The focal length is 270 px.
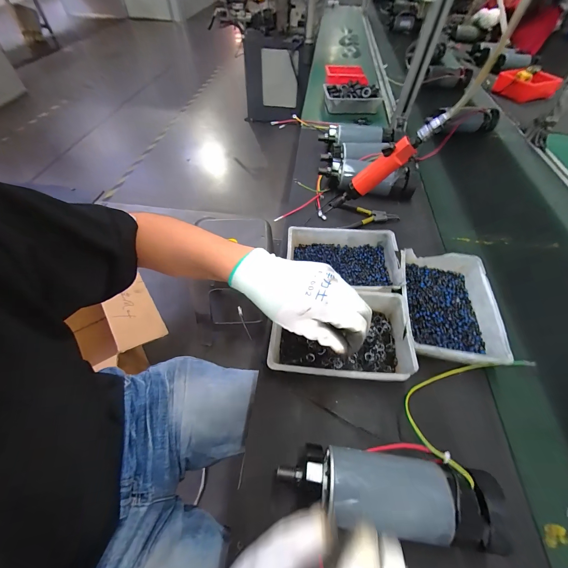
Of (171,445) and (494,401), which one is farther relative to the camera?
(171,445)

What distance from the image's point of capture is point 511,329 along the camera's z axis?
585mm

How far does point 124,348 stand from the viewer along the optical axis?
0.830 metres

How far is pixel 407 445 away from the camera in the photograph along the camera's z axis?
12.47 inches

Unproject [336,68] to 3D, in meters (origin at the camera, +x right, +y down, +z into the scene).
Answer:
(0.213, -0.870, 1.070)

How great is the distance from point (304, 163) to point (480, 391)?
2.427ft

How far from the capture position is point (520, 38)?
163.9 centimetres

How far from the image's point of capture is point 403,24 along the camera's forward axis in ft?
6.034

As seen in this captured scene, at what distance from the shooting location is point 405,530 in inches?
10.43

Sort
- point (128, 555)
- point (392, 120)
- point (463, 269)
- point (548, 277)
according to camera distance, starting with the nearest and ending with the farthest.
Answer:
1. point (128, 555)
2. point (463, 269)
3. point (548, 277)
4. point (392, 120)

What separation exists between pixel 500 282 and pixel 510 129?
2.236 ft

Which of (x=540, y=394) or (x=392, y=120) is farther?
(x=392, y=120)

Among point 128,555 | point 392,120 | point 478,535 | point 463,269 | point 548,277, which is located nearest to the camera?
point 478,535

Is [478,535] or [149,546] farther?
[149,546]

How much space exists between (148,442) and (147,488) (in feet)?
0.205

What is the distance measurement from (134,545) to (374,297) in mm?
520

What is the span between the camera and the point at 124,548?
38.0 centimetres

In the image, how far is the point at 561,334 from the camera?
532 millimetres

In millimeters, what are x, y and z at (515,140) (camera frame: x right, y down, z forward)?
(784, -485, 900)

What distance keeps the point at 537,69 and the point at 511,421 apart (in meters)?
1.577

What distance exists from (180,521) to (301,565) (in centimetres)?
40.2

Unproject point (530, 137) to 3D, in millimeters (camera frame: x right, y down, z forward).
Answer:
(840, -499, 903)

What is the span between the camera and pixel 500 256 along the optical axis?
0.653 metres
